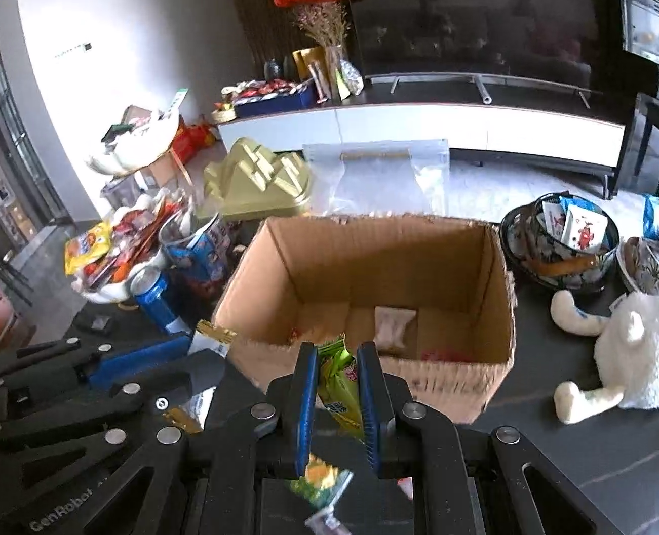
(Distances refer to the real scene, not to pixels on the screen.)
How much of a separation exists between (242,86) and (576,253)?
163.0cm

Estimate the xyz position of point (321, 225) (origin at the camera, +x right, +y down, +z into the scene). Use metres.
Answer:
(-0.008, -0.042, 0.318)

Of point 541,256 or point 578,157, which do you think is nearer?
point 541,256

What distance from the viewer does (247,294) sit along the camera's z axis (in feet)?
0.98

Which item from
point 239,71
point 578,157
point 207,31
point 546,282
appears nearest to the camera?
point 546,282

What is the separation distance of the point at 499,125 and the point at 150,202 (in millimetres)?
1240

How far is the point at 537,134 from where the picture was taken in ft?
3.24

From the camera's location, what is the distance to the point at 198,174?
201.6cm

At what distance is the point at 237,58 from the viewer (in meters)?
2.82

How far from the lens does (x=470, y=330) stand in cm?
33.8

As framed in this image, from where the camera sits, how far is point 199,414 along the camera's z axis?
0.13 meters

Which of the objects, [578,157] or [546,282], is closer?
[546,282]

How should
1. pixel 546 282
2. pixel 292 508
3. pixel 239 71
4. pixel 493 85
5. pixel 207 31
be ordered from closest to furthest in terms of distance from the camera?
pixel 292 508, pixel 546 282, pixel 493 85, pixel 207 31, pixel 239 71

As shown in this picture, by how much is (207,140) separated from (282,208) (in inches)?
95.66

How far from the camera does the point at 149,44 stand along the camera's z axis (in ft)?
5.81

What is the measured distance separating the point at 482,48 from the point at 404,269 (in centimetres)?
137.6

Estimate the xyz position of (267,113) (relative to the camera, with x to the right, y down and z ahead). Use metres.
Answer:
(-0.297, -0.732, 1.335)

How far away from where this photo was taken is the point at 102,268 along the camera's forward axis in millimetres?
447

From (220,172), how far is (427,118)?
982 millimetres

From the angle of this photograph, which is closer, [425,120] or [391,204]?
[391,204]

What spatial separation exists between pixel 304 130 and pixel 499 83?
99.2 centimetres

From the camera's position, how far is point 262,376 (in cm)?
27.8

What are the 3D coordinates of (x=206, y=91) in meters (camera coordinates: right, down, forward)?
(-1.216, -1.724, 2.553)
